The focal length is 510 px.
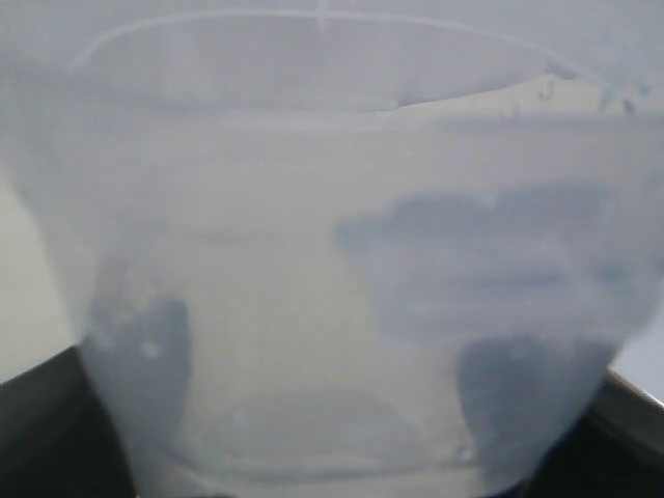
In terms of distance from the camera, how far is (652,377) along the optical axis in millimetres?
239

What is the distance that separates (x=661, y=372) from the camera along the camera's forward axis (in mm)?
242
